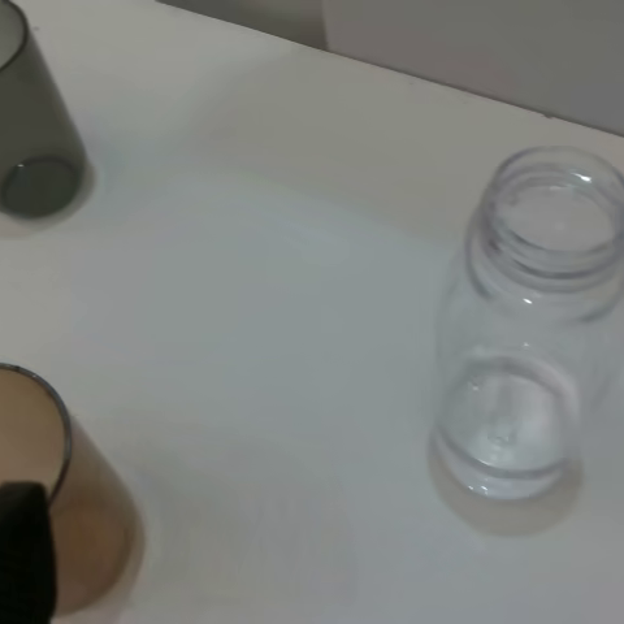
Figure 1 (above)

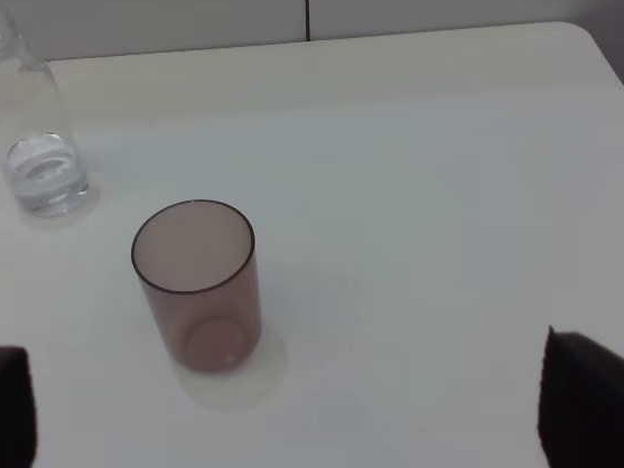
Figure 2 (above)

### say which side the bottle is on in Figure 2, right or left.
left

